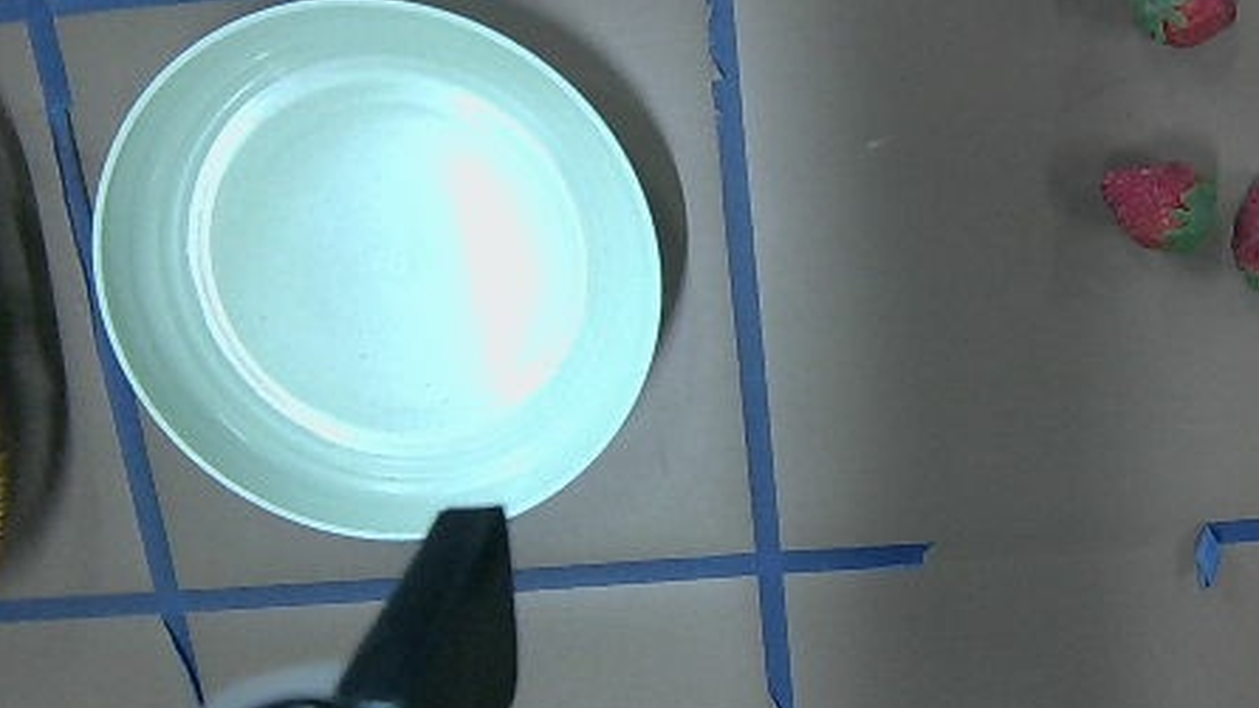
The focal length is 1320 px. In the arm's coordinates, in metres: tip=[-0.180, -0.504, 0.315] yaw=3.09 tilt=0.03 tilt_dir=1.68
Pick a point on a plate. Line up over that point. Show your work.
Plate: pixel (376, 266)
Going straight down, the gripper lands at: (857, 116)
Gap right in the image ≈ -0.174 m
Gap up in the image ≈ -0.051 m
Image right, in the arm's axes = (cos(yaw), sin(yaw)) = (cos(3.09), sin(3.09)) = (-0.999, 0.052)
Image up, in the arm's axes = (-sin(yaw), cos(yaw)) = (-0.052, -0.999)
Move = gap right × image right + gap up × image up = -0.174 × (-0.999, 0.052) + (-0.051) × (-0.052, -0.999) = (0.176, 0.042) m
New position = tip + move = (-0.180, -0.504) + (0.176, 0.042) = (-0.004, -0.462) m
Length of the move = √(0.176² + 0.042²) = 0.181 m
Lined up already (within 0.02 m)? 0.181 ≥ 0.02, so no
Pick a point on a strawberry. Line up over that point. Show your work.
Strawberry: pixel (1161, 204)
Going straight down, the gripper lands at: (857, 116)
Gap right in the image ≈ 0.102 m
Gap up in the image ≈ -0.027 m
Image right, in the arm's axes = (cos(yaw), sin(yaw)) = (cos(3.09), sin(3.09)) = (-0.999, 0.052)
Image up, in the arm's axes = (-sin(yaw), cos(yaw)) = (-0.052, -0.999)
Move = gap right × image right + gap up × image up = 0.102 × (-0.999, 0.052) + (-0.027) × (-0.052, -0.999) = (-0.100, 0.032) m
New position = tip + move = (-0.180, -0.504) + (-0.100, 0.032) = (-0.280, -0.472) m
Length of the move = √((-0.100)² + 0.032²) = 0.105 m
Lined up already (within 0.02 m)? 0.105 ≥ 0.02, so no
